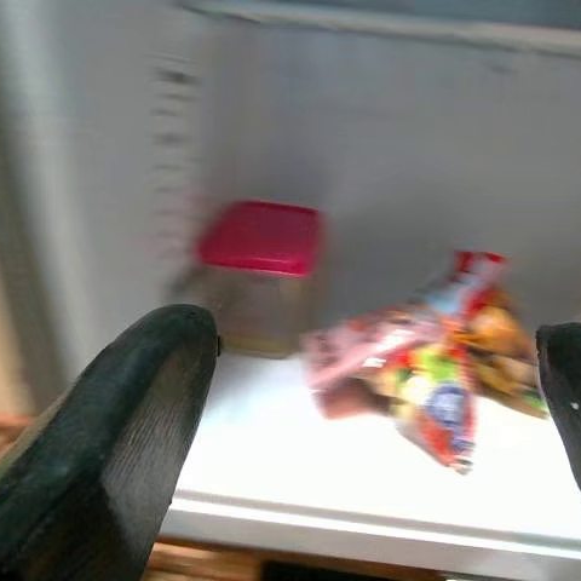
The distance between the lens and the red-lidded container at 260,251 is 27.7 cm.
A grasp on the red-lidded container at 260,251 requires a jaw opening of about 5.8 cm.
